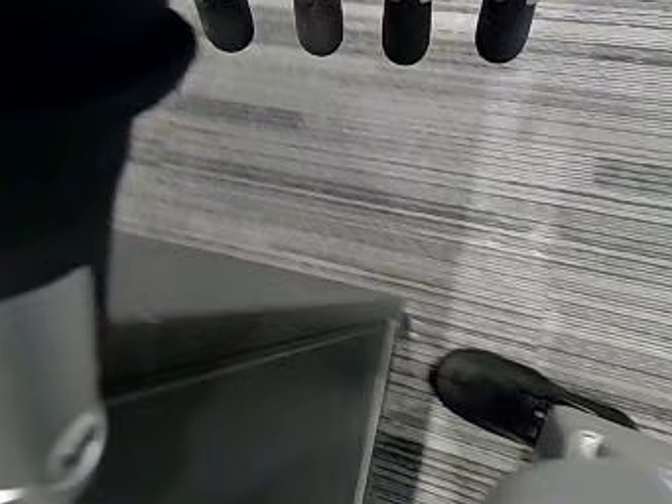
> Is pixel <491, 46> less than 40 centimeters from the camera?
yes
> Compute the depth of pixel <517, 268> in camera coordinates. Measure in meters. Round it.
0.61 meters
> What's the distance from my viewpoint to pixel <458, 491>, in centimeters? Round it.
62 centimeters
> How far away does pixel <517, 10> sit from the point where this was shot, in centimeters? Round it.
15 centimeters
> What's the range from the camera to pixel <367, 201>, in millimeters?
673 millimeters
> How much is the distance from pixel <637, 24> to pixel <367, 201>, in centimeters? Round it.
33 centimeters
